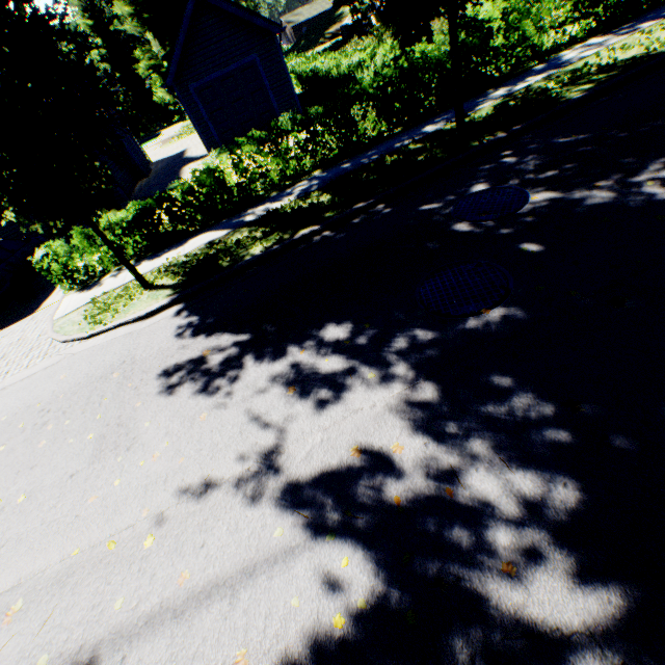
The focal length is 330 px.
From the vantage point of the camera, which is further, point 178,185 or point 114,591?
point 178,185

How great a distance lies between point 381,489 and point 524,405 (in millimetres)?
1464

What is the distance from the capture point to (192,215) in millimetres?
9164

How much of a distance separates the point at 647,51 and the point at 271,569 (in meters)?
12.1

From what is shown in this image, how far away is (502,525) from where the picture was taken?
241cm

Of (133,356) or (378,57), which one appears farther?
(378,57)

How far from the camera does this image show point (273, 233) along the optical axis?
7324mm

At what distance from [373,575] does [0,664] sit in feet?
11.3

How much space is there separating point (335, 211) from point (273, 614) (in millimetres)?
6575

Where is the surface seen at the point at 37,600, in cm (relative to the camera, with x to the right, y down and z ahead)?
(-287, 261, 324)

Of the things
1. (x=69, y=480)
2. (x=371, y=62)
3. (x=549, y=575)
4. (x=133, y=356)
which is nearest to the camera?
(x=549, y=575)

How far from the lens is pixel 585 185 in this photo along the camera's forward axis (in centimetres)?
492

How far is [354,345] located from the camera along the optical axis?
421 cm

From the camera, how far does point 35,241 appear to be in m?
12.0

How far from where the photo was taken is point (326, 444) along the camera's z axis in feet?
11.0

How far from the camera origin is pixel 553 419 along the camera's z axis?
2795mm

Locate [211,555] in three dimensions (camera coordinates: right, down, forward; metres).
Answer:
(-1.08, 1.99, 2.97)

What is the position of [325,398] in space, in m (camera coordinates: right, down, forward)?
(-0.08, 0.75, 3.77)

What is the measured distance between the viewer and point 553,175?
17.8ft

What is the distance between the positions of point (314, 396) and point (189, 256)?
6.00m

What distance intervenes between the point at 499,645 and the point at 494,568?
39 cm

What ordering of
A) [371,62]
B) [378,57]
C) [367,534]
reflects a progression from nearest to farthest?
[367,534] < [378,57] < [371,62]

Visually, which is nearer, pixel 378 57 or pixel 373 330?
pixel 373 330
